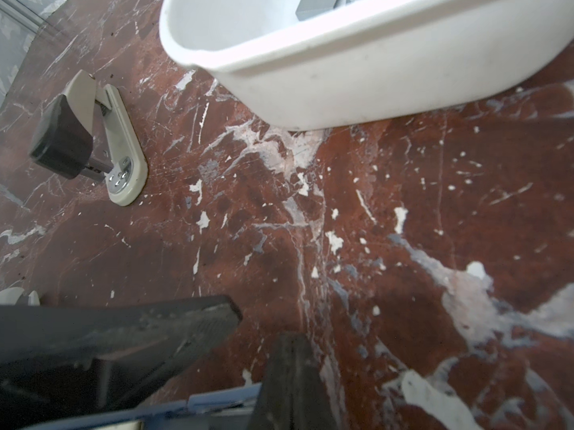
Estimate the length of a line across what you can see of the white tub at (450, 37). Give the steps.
True size: about 14.0 cm
Edges: (161, 41), (569, 41)
Size in the image = 569 - 161 = 408 px
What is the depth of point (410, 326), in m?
0.095
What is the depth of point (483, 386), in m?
0.081
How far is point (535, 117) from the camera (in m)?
0.097
